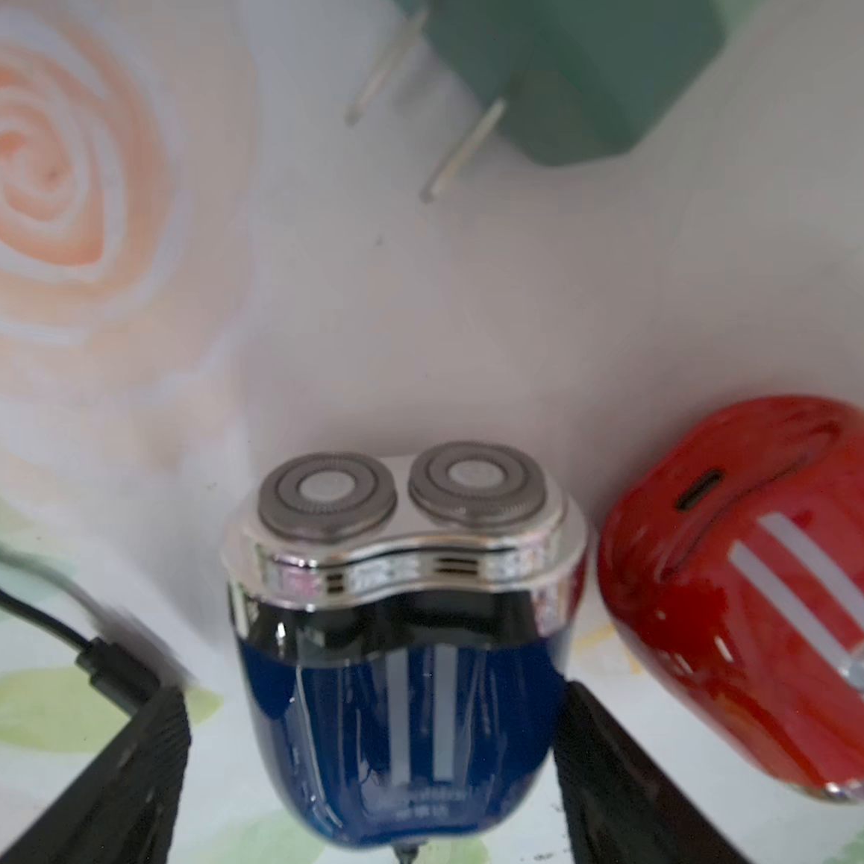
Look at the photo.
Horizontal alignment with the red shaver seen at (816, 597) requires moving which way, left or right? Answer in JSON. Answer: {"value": "right"}
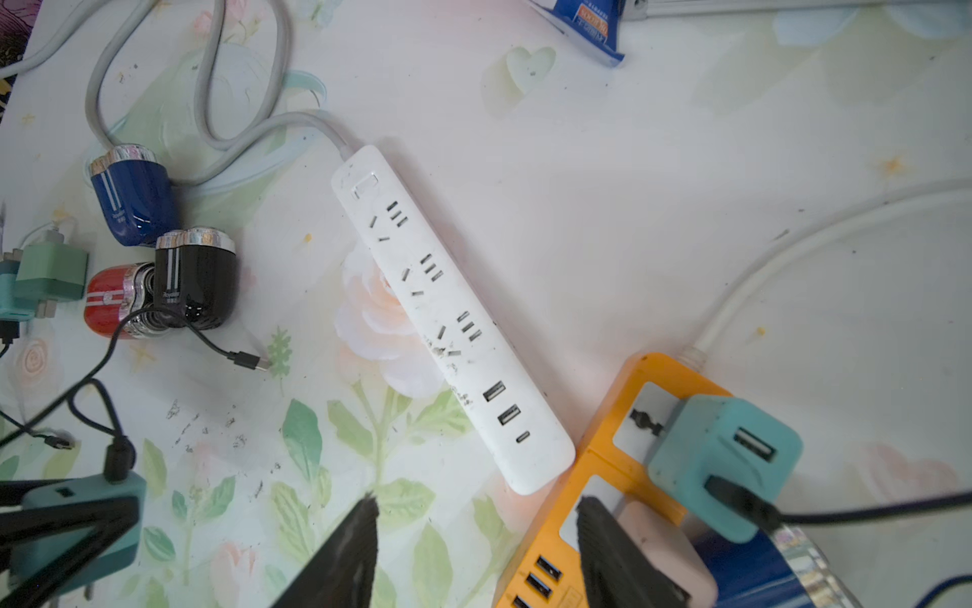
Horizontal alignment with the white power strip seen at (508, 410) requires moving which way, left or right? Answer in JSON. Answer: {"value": "right"}
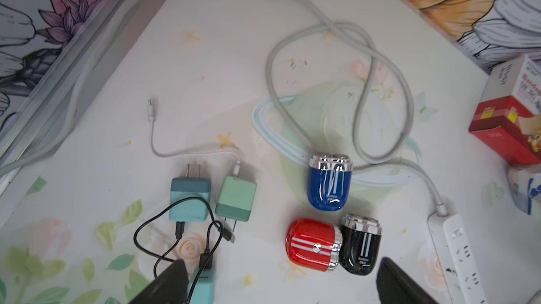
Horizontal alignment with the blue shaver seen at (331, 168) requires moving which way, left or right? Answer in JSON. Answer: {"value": "right"}
